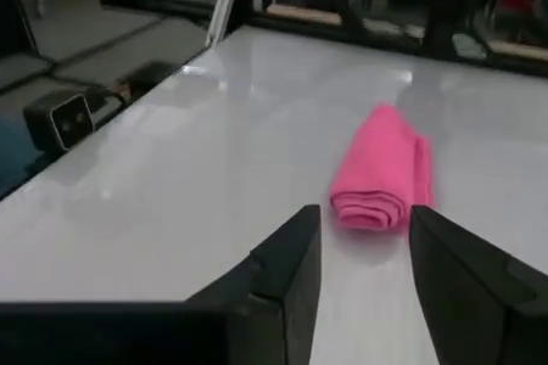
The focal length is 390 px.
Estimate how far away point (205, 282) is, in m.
0.268
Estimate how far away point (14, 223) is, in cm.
28.8
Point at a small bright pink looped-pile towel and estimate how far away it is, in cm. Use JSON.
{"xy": [382, 181], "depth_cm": 31.8}
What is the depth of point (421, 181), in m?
0.364
